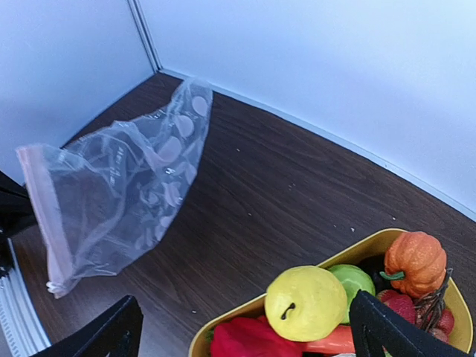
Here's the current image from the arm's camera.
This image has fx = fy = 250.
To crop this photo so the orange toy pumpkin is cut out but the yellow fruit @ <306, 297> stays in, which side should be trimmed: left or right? right
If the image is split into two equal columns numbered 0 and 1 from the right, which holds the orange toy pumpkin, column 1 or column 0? column 0
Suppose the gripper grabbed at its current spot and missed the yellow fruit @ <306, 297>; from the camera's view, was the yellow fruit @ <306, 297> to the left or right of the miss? right
